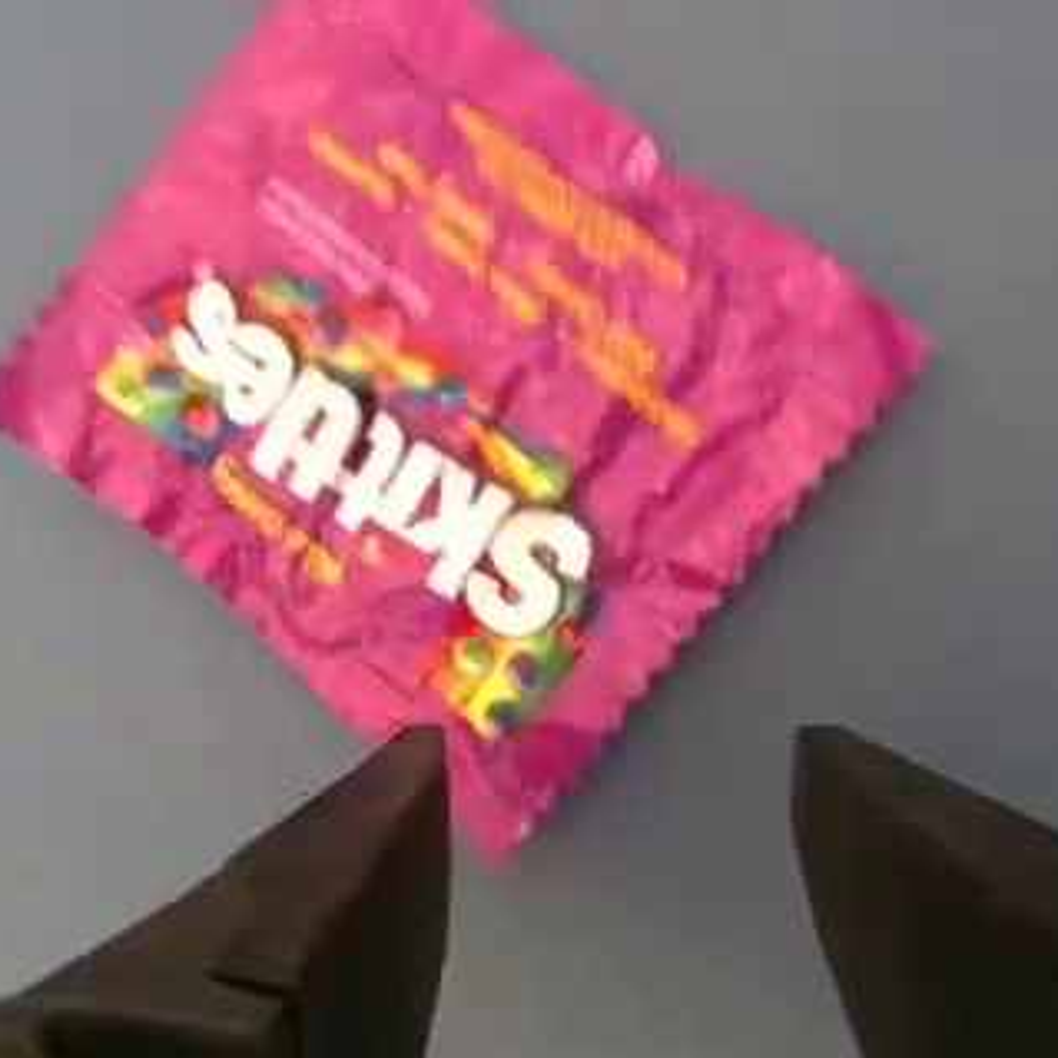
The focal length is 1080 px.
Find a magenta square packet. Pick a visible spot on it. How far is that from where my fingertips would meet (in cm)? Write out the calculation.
Where the fingertips would meet: at (628, 794), depth ≈ 11.0 cm
Magenta square packet: at (465, 383), depth ≈ 12.6 cm
Ahead = object depth − fingertip depth = 12.6 − 11.0 = 1.6 cm
Right of the fingertips ≈ -1.8 cm
Down from the fingertips ≈ -4.5 cm
Distance = √(ahead² + right² + down²) = √(1.6² + (-1.8)² + (-4.5)²) = 5.1 cm
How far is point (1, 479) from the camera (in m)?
0.145
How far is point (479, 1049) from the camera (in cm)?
12.7
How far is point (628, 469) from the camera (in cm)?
12.1
